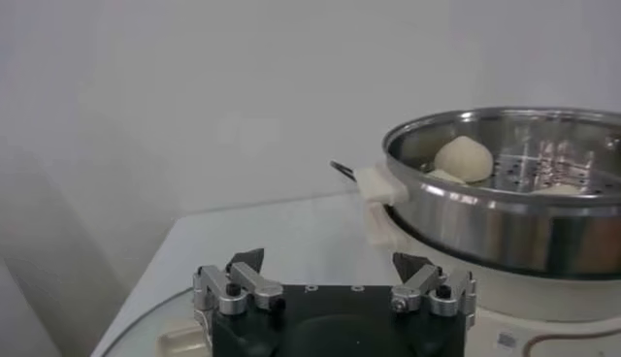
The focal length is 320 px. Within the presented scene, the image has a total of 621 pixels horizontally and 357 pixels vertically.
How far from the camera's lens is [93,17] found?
57.6 cm

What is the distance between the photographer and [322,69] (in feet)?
2.10

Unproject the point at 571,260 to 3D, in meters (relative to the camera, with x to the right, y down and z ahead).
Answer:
(0.199, 0.062, 0.242)

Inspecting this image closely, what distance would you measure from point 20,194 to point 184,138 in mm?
391

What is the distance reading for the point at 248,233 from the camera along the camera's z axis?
64.5 centimetres

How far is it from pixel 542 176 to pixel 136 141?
72.8 cm

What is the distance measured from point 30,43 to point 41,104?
112 mm

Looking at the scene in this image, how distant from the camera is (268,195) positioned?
74.7 centimetres

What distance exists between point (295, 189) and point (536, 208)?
1.804 ft

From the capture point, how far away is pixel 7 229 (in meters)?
0.73

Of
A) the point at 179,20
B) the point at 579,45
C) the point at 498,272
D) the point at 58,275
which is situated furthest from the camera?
the point at 58,275

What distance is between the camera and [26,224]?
0.73 m

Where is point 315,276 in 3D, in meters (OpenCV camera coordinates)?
(0.005, 0.155, 0.509)

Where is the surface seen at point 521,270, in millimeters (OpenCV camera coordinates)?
(172, 74, 259)

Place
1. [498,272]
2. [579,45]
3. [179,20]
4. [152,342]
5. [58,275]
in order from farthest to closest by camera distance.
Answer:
[58,275] > [579,45] > [179,20] > [152,342] > [498,272]

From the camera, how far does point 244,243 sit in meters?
0.61

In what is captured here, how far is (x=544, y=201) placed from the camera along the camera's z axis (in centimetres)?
23.3

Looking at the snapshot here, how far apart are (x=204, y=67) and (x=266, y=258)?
15.24 inches

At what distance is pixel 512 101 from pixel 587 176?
1.091 ft

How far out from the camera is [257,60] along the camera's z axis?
626 mm

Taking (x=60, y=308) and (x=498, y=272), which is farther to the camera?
(x=60, y=308)

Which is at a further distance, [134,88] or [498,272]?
[134,88]

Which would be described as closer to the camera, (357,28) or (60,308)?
(357,28)
